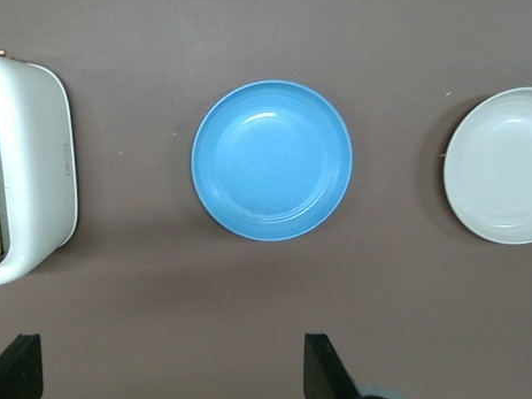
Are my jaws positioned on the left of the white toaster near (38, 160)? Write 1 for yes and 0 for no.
0
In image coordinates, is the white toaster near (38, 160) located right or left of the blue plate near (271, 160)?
left
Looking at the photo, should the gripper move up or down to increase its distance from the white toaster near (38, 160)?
down
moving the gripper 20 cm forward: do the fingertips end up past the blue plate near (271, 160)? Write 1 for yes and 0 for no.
0
